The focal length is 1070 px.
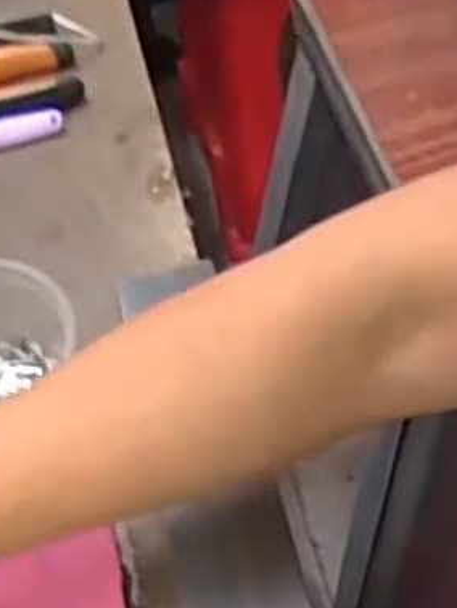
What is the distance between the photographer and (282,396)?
0.352 m

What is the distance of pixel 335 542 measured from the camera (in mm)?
1000

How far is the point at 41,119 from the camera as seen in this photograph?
0.614 metres

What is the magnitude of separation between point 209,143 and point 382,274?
1192 millimetres

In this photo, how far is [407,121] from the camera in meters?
0.633

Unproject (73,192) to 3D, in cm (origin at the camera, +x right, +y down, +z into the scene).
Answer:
(-8.4, -6.0, 58.9)

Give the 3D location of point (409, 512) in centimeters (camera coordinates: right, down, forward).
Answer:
(13.6, 15.6, 79.3)

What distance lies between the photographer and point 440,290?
0.337 m

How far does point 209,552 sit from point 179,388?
108 mm

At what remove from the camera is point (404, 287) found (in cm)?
33.9

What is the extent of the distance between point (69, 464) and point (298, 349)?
8.6 cm

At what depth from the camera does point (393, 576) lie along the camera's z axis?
0.798m

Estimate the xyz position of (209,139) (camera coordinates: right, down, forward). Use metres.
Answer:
(-0.025, -0.227, 1.513)

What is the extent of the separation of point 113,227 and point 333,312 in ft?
0.829

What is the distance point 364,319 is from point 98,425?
0.307 ft

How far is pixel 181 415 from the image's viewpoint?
35.2 centimetres

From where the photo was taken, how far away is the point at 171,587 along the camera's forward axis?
1.393 ft

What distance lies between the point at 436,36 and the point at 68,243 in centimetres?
28.3
